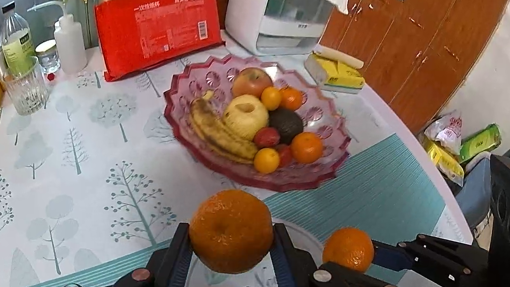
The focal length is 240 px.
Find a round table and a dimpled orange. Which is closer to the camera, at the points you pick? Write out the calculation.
Round table: at (34, 178), depth ≈ 26.5 cm
Dimpled orange: at (230, 236), depth ≈ 9.8 cm
Compare the depths: 9.8 < 26.5
Closer to the camera: dimpled orange
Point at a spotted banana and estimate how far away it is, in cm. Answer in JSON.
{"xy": [218, 132], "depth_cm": 30.4}
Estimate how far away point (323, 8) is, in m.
0.487
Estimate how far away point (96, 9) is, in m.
0.297
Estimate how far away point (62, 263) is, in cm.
21.8
